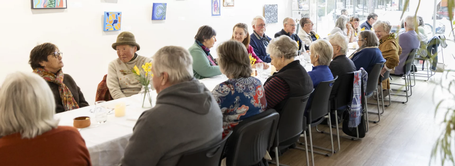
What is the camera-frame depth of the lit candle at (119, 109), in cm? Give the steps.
Edges: (119, 102), (119, 117)
Real size across the view ≈ 10.3 cm
Size in the image = 117 - 102 = 15 px
Focal length ≈ 370 px
Depth = focal length · real size / size in the image = 370 · 10.3 / 15 = 254.1 cm
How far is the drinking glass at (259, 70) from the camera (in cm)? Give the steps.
Edges: (259, 62), (260, 77)
Real size across the view ≈ 16.1 cm
Size in the image = √((260 - 259)² + (77 - 62)²) = 15 px
Depth = focal length · real size / size in the image = 370 · 16.1 / 15 = 397.1 cm
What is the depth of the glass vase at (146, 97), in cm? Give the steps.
Edges: (145, 85), (147, 108)
Real size across the view ≈ 17.1 cm
Size in the image = √((147 - 145)² + (108 - 85)²) = 23 px
Depth = focal length · real size / size in the image = 370 · 17.1 / 23 = 275.1 cm
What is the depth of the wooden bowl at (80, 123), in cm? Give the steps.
Edges: (73, 123), (90, 121)
Real size across the view ≈ 10.9 cm
Size in the image = √((90 - 73)² + (123 - 121)²) = 17 px
Depth = focal length · real size / size in the image = 370 · 10.9 / 17 = 237.2 cm
